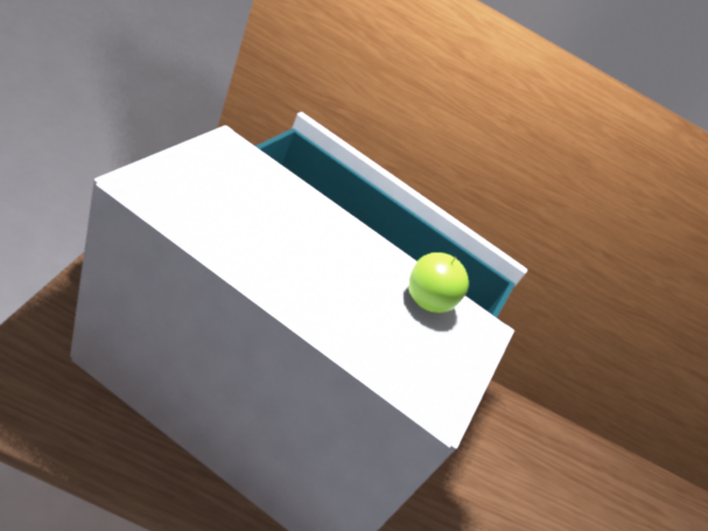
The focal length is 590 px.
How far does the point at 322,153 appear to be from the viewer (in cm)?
100.7

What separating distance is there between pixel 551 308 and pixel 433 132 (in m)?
0.545

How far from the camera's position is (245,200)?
76.9 centimetres

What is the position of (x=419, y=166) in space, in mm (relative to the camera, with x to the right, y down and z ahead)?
(150, -227, 1353)

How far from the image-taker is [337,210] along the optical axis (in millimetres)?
829

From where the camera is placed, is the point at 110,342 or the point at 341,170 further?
the point at 341,170

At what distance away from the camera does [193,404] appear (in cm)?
80.3

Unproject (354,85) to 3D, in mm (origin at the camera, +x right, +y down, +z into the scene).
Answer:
(1, -387, 1288)

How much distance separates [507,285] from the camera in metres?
0.950

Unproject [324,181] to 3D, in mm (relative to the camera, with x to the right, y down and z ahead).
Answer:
(-49, -145, 1031)

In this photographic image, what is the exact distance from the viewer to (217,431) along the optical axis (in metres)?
0.805

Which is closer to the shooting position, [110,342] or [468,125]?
[110,342]

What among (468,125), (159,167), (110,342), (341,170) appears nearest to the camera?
(159,167)

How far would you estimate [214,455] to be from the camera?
838mm

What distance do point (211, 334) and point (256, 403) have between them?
0.334 feet

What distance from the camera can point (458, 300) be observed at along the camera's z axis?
28.44 inches

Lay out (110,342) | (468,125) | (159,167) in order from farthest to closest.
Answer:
(468,125), (110,342), (159,167)

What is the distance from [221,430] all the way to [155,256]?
0.840ft

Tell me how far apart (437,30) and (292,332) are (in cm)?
78.7

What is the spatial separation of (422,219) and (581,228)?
0.534 meters

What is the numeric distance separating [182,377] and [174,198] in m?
0.233

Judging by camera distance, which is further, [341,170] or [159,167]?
[341,170]

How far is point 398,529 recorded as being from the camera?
899 mm
